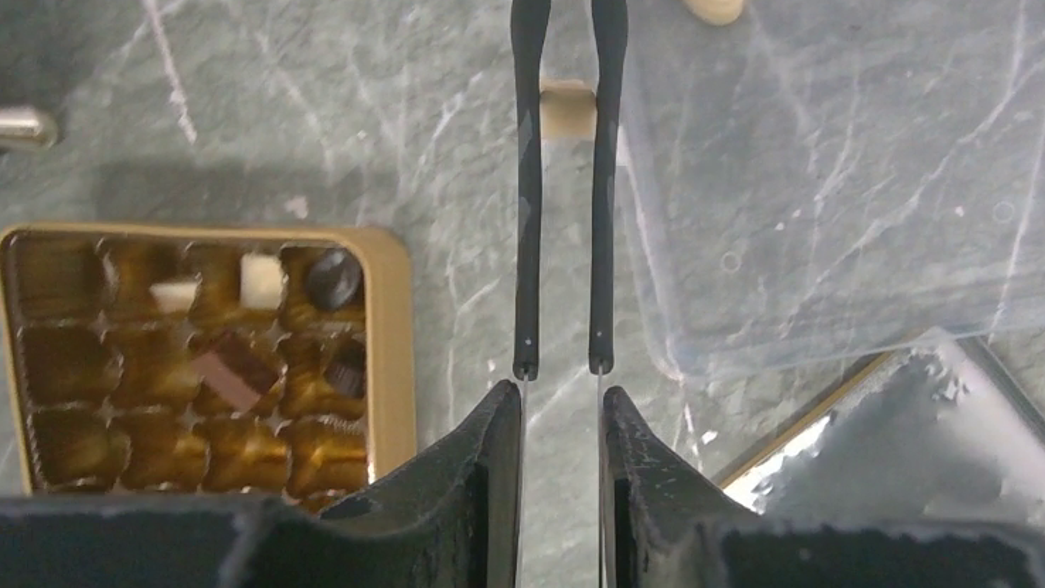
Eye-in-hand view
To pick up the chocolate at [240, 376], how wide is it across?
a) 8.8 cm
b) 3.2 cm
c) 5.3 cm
b
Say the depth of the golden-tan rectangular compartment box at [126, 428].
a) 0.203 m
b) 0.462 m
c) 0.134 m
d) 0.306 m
d
